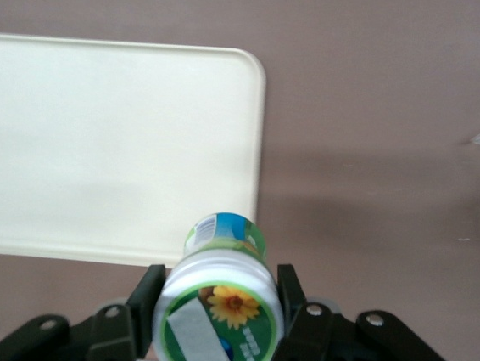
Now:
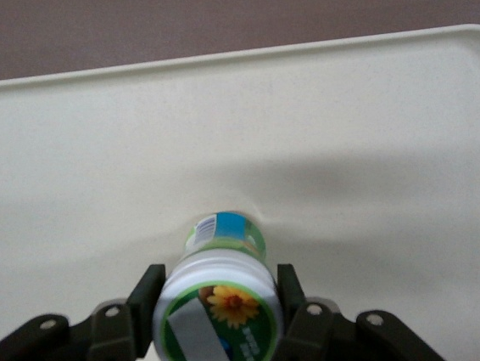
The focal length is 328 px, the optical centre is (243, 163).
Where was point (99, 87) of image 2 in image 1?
[40, 46]
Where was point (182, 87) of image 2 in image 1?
[86, 55]
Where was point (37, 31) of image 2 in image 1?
[7, 7]
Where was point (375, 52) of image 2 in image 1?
[194, 53]
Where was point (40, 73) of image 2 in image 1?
[7, 31]
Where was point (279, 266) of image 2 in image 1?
on the gripper
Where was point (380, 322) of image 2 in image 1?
on the gripper
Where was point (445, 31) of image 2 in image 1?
[232, 49]
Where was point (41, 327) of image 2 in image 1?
on the gripper
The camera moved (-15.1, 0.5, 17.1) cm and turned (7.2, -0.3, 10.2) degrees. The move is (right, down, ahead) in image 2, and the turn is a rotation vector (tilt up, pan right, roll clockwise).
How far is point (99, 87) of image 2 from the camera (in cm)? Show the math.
In image 1: (40, 46)
Lens distortion: small
Without the rotation = (40, 46) rotated by (-7.2, 0.3, -10.2) degrees = (35, 127)
Disparity in x = 35 − 99 = -64 px
Pixels from centre = 35 − 243 = -208 px
Depth = (focal length × move right − pixels from centre × move ahead) / disparity = (328 × (-15.1) − (-208) × 17.1) / (-64) = (-4952.8 − (-3556.8)) / (-64) = -1396 / (-64) = 21.8 cm
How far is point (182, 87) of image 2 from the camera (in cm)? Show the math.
In image 1: (86, 55)
Lens distortion: small
Without the rotation = (86, 55) rotated by (-7.2, 0.3, -10.2) degrees = (80, 127)
Disparity in x = 80 − 182 = -102 px
Pixels from centre = 80 − 243 = -163 px
Depth = (focal length × move right − pixels from centre × move ahead) / disparity = (328 × (-15.1) − (-163) × 17.1) / (-102) = (-4952.8 − (-2787.3)) / (-102) = -2165.5 / (-102) = 21.2 cm
